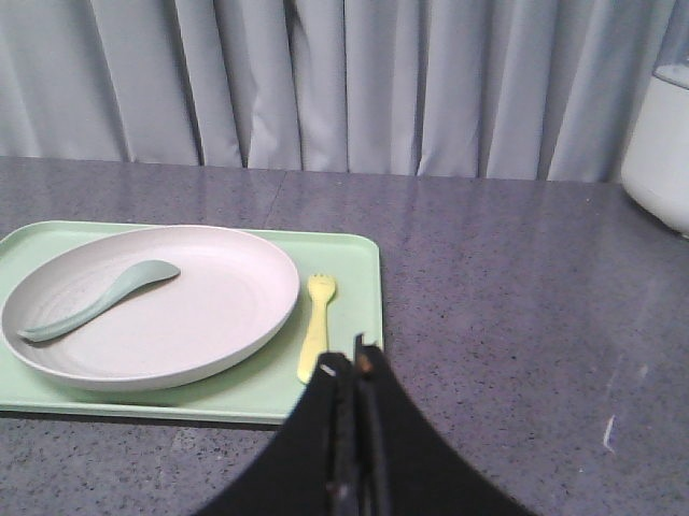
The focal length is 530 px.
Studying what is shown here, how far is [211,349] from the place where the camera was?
1.339ft

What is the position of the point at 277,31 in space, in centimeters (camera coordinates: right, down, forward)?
(-8.5, -28.4, 70.6)

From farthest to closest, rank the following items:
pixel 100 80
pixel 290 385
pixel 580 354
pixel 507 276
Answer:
pixel 100 80
pixel 507 276
pixel 580 354
pixel 290 385

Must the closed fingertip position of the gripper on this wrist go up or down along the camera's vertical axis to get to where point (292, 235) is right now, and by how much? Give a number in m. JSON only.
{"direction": "up", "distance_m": 0.042}

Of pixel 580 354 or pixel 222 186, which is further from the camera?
pixel 222 186

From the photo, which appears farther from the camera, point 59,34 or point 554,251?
point 59,34

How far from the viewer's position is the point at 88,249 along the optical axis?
0.49m

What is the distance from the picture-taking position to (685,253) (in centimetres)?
58.5

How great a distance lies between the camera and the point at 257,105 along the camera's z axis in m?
0.76

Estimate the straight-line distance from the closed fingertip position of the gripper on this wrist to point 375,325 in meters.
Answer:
0.33

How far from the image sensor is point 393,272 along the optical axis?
1.740 ft

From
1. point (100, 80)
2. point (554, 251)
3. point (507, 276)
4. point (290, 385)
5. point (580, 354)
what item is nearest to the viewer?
point (290, 385)

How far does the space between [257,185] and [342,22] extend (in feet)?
0.80

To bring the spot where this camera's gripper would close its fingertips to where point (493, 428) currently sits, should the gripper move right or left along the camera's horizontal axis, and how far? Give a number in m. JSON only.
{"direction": "right", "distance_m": 0.097}

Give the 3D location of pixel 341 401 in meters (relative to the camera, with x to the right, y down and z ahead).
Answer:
(0.000, 0.027, 0.090)

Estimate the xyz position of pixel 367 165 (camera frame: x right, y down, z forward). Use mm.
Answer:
(40, -120, 790)

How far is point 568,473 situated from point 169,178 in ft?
2.00

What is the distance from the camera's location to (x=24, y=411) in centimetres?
34.4

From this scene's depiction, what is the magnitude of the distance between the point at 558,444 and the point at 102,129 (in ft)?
2.36

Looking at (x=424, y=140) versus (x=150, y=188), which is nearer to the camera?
(x=150, y=188)

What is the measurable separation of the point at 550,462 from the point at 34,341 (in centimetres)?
36.6

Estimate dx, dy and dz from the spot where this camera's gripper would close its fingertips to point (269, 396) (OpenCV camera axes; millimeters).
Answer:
(-52, 72, 251)

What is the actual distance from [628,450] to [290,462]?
1.118ft

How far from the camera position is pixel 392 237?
23.60 inches

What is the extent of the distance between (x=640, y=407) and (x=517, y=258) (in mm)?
217

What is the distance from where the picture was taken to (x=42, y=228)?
0.57 m

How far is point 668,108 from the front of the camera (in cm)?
59.1
